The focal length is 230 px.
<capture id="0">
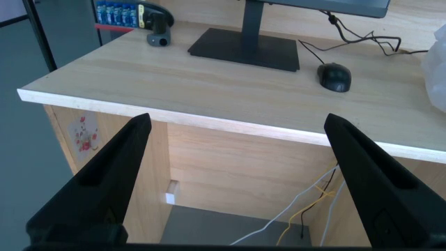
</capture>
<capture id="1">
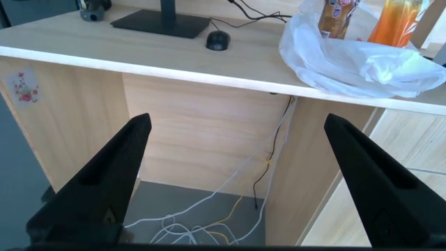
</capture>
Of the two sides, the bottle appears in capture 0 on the left.
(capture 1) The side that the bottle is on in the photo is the right.
